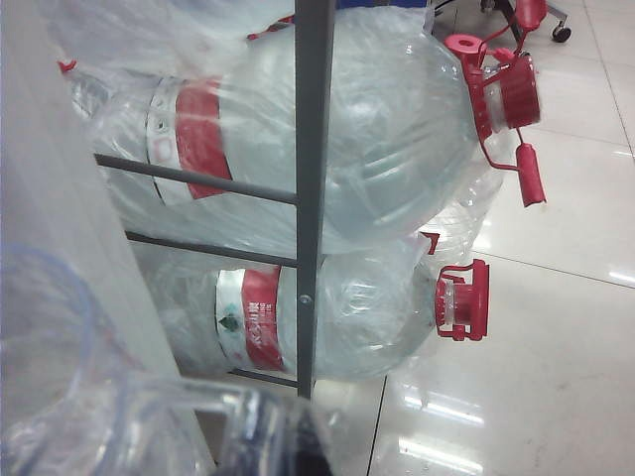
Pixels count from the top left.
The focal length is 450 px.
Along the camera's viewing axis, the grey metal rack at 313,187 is 34.9 centimeters out.
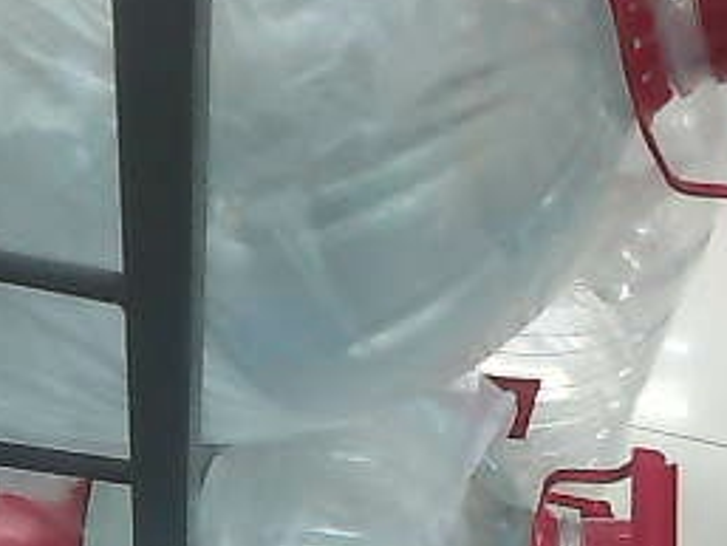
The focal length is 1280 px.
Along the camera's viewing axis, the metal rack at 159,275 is 35.4 centimeters out.
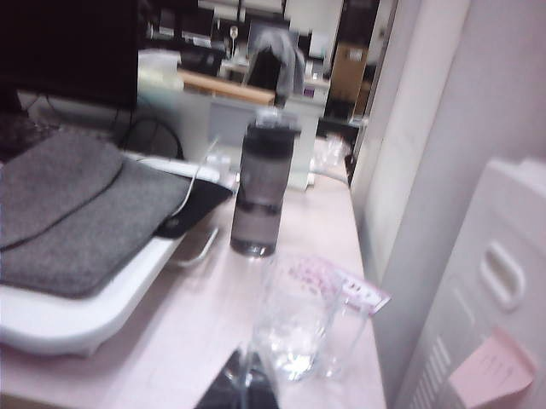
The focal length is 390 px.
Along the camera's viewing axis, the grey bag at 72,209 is 45.6 centimeters out.
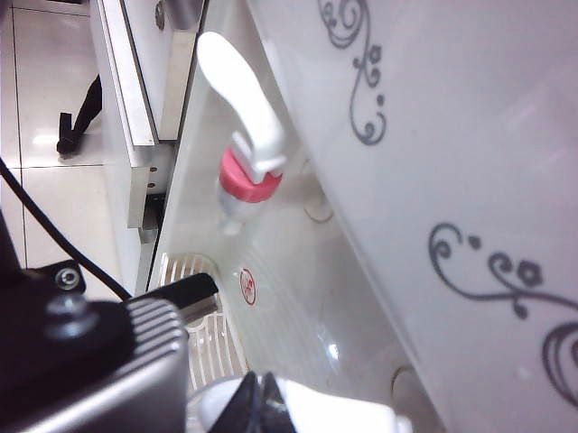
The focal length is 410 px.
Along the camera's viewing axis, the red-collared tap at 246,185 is 13.7 centimeters out.
